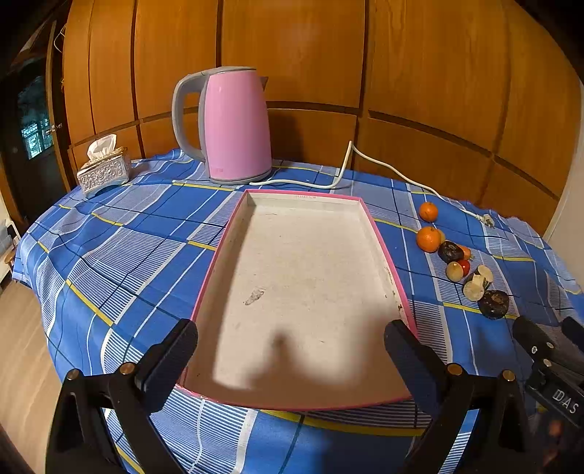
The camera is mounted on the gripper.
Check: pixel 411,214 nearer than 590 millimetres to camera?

Yes.

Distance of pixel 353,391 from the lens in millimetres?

151 millimetres.

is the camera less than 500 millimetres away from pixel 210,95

Yes.

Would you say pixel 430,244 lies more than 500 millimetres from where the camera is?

No.

